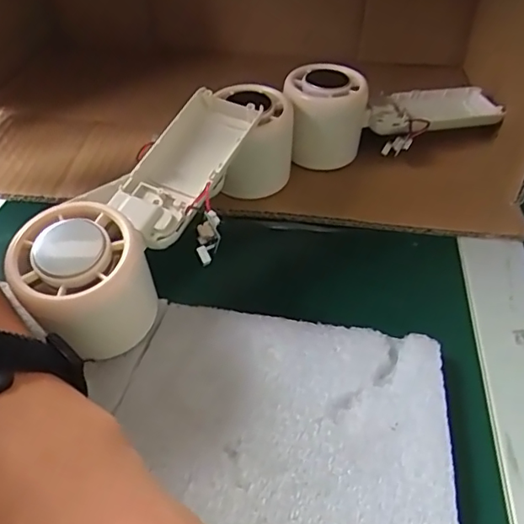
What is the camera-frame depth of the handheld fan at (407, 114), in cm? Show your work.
Edges: (292, 140), (504, 111)
Physical span parallel to the image plane ≈ 15.6 cm
Span in pixels = sqrt((504 - 292)^2 + (140 - 111)^2) = 214 px
Focal length ≈ 540 px
Depth = focal length * physical span / span in pixels = 540 * 15.6 / 214 = 39.4 cm
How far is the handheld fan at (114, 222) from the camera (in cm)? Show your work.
Edges: (203, 87), (69, 346)
Physical span parallel to the image plane ≈ 15.1 cm
Span in pixels = sqrt((203 - 69)^2 + (346 - 87)^2) = 292 px
Depth = focal length * physical span / span in pixels = 540 * 15.1 / 292 = 27.9 cm
